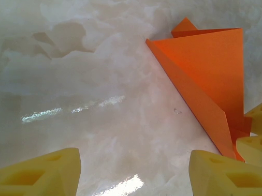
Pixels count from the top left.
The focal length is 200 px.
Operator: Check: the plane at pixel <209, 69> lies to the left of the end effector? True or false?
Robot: False.
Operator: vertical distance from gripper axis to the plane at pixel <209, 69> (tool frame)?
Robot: Up by 0.2 centimeters.
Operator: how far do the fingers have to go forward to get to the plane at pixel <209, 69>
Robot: Approx. 10.4 centimeters.
